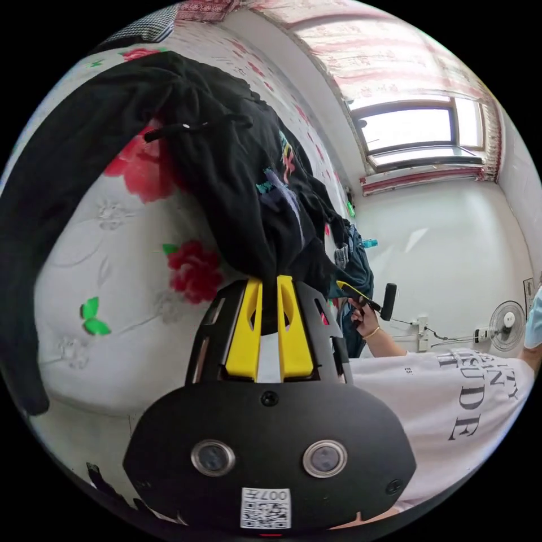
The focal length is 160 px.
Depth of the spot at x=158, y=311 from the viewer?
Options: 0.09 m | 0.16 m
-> 0.16 m
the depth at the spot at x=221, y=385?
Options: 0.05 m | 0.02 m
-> 0.05 m
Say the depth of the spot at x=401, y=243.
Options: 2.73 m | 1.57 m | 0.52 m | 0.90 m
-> 1.57 m
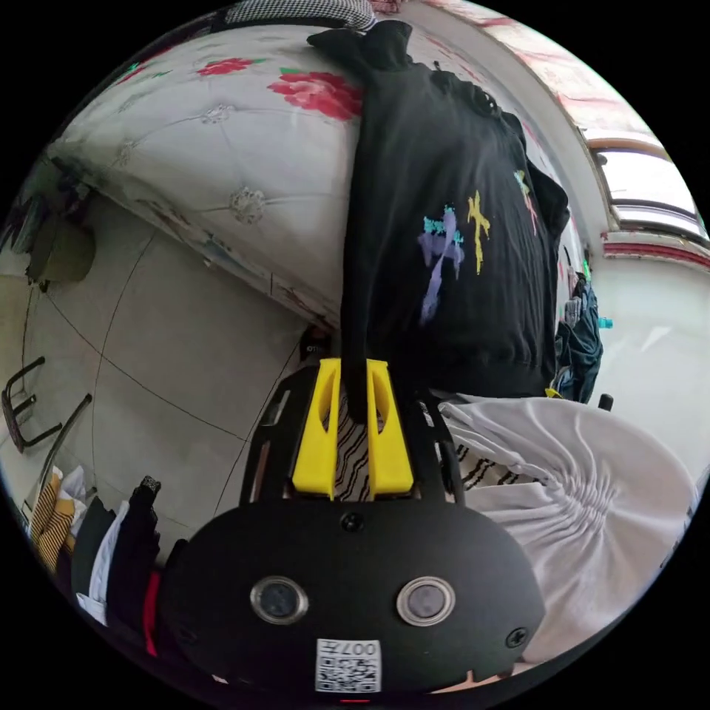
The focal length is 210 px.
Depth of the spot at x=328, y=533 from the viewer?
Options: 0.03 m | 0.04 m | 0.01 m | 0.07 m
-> 0.04 m
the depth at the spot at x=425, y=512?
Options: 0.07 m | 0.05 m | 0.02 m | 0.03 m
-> 0.05 m
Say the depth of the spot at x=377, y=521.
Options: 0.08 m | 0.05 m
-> 0.05 m
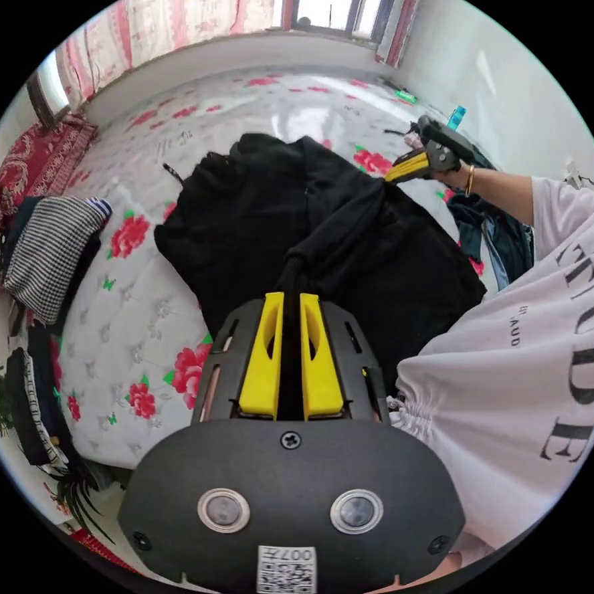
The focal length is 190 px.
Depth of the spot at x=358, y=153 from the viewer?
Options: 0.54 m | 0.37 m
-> 0.54 m
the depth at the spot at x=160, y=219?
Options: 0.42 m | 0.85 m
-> 0.42 m
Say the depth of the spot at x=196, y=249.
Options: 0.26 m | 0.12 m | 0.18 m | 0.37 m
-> 0.37 m
